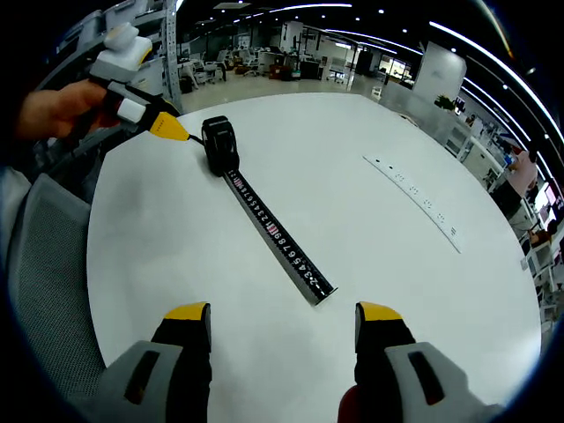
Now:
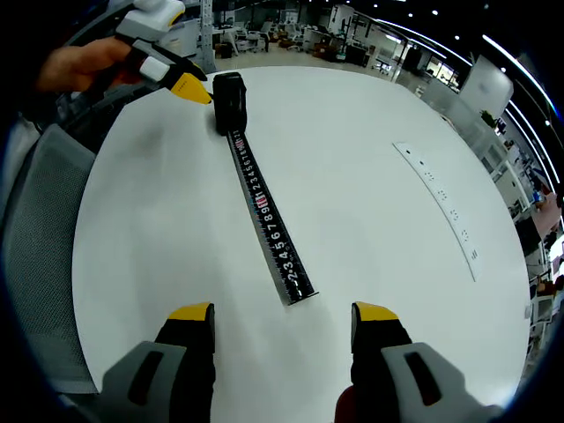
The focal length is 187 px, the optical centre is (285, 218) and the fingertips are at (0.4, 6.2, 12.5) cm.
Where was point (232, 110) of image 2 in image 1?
[225, 152]
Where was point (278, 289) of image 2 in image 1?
[303, 295]
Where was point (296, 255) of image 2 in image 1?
[312, 265]
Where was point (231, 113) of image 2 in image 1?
[224, 155]
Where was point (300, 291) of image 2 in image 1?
[322, 292]
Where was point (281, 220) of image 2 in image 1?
[293, 241]
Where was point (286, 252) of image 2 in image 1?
[304, 264]
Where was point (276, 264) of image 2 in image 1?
[298, 275]
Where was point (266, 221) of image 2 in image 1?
[281, 244]
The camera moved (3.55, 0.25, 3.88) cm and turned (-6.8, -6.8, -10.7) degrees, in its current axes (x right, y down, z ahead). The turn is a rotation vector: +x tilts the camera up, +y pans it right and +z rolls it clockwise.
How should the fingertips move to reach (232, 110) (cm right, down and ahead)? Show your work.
Match in image 1: (225, 152)
Lens distortion: too large to triangulate
Estimated depth ≈ 21.5 cm
Right of the camera ≈ -7.2 cm
Down from the camera ≈ -14.5 cm
Offset = (right, down, depth) - fingertips = (-7.2, -14.5, 21.5) - (0.4, 6.2, 12.5) = (-7.6, -20.7, 9.0) cm
Between the fingers? no
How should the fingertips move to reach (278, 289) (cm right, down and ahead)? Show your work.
Match in image 1: (303, 295)
Lens distortion: small
Corrected for the turn = (303, 295) rotated by (6.8, 6.8, 10.7) degrees = (312, 275)
Parallax in x = 312 - 278 = 34 px
Pixels from centre = 312 - 285 = 27 px
Depth = (focal length · move right - pixels from centre · move ahead) / parallax = (187 · 3.55 - 27 · 3.88) / 34 = (663.85 - 104.76) / 34 = 559.09 / 34 = 16.4 cm
Right of the camera ≈ -0.7 cm
Down from the camera ≈ 6.6 cm
Offset = (right, down, depth) - fingertips = (-0.7, 6.6, 16.4) - (0.4, 6.2, 12.5) = (-1.1, 0.4, 3.9) cm
Between the fingers? no
